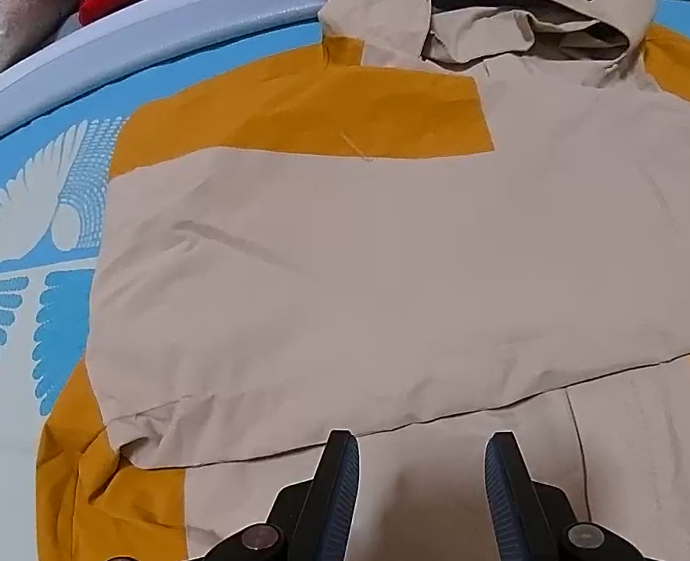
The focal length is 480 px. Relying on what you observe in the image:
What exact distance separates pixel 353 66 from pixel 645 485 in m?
0.296

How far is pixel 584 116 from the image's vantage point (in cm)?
27.1

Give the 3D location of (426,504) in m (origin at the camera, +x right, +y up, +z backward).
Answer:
(0.033, -0.095, -0.187)

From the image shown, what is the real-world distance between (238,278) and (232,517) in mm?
119

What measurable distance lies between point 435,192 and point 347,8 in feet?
0.574

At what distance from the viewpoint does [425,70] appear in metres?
0.297

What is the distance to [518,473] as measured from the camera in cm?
9.1

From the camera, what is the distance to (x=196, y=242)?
0.261m

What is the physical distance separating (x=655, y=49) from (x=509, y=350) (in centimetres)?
30.4

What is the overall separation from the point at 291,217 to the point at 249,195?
31 mm

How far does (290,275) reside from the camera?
0.246 m

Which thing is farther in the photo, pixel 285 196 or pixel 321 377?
pixel 285 196

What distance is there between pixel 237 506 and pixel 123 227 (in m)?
0.180

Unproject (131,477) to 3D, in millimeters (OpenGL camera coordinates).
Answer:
(-117, -100, -223)

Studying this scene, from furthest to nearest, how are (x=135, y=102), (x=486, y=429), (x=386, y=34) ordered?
(x=135, y=102) → (x=386, y=34) → (x=486, y=429)

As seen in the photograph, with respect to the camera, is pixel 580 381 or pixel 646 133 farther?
pixel 646 133

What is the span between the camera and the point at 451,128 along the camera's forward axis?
0.277m

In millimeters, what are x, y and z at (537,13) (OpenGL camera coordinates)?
(139, 212, -312)

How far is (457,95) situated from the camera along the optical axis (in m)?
0.284

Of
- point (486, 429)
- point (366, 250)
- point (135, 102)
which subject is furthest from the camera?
point (135, 102)

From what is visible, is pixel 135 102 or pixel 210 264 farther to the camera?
pixel 135 102

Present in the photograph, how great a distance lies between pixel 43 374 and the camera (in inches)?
10.69

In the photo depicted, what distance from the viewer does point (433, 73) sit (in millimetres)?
292
